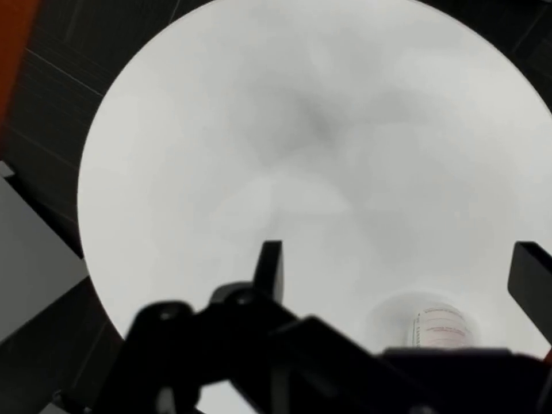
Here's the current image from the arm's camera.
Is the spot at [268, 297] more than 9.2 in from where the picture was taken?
No
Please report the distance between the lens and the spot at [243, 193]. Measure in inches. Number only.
19.6
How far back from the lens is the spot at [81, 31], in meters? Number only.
1.246
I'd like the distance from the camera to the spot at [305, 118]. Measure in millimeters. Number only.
452
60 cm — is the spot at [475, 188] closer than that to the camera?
Yes
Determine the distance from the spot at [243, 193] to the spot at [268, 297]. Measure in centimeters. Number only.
38.3
